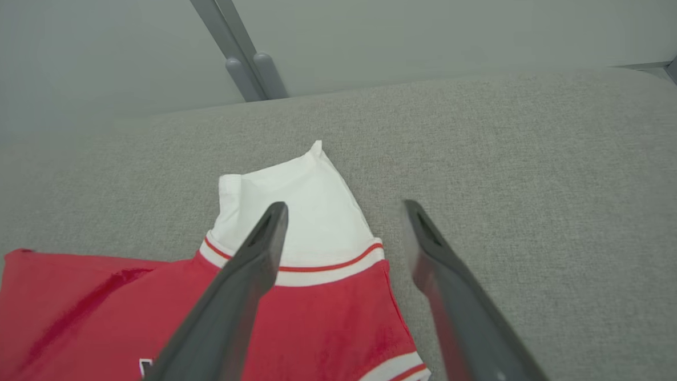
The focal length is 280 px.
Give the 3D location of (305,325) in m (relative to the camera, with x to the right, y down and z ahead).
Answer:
(-0.023, 0.095, 0.198)

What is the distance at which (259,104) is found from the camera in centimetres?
35.4

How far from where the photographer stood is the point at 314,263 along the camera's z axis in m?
0.217

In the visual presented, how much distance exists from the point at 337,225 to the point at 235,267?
155mm

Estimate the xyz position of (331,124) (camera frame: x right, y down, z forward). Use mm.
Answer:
(-8, -71, 303)

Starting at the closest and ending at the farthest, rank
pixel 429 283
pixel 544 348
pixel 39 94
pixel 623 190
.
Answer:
pixel 429 283 < pixel 544 348 < pixel 623 190 < pixel 39 94

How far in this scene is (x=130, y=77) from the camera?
2.115ft

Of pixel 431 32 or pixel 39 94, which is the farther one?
pixel 39 94

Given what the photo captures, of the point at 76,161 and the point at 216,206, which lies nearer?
the point at 216,206

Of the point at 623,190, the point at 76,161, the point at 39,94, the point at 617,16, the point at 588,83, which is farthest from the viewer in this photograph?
the point at 39,94

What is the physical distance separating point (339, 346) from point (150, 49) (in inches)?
27.55

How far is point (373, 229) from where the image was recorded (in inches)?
9.15

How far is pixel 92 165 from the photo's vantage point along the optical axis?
32.7cm

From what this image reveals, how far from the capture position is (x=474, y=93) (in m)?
0.301

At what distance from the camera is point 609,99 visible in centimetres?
27.5

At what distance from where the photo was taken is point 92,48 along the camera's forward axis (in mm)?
573

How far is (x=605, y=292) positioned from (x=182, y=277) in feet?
1.032

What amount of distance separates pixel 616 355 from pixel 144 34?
0.813 m

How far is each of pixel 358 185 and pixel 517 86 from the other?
209 millimetres

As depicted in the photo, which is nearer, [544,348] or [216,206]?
[544,348]

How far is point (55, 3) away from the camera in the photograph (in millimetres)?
484

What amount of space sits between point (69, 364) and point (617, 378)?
0.395 metres

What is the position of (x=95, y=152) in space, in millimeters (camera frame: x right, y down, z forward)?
(-309, -48, 341)
